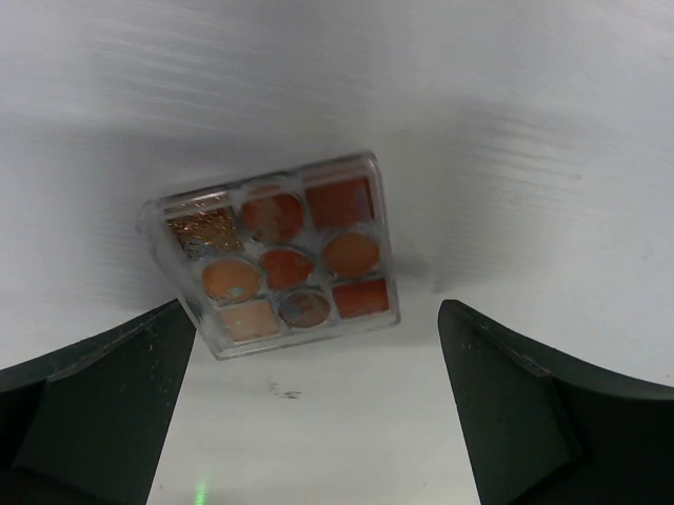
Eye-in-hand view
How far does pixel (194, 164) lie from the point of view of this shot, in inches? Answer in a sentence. Relative to the camera, pixel (194, 164) sits at a depth of 4.5 inches.
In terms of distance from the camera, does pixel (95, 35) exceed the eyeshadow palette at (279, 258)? no
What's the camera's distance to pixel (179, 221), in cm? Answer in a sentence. Pixel (179, 221) sits 11.4 centimetres from the camera.
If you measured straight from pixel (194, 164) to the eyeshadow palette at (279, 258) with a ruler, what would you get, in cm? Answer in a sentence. The 3D distance between pixel (194, 164) and the eyeshadow palette at (279, 258) comes to 3.6 centimetres.
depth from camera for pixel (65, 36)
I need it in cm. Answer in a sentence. Seen from the camera, pixel (65, 36) lies at a depth of 9.1 centimetres.
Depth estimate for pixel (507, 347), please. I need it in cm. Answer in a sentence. In camera coordinates, pixel (507, 347) has a depth of 9.5 centimetres.
